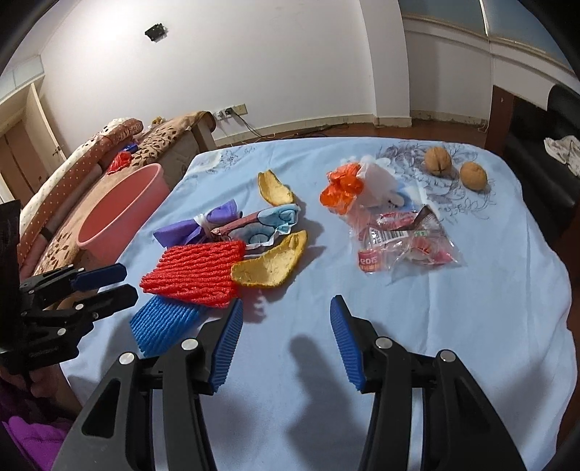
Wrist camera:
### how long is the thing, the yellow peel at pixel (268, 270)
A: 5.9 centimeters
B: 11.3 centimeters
A

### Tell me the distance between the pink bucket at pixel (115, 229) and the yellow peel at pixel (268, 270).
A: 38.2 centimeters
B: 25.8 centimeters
B

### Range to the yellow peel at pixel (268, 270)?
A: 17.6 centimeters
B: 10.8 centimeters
A

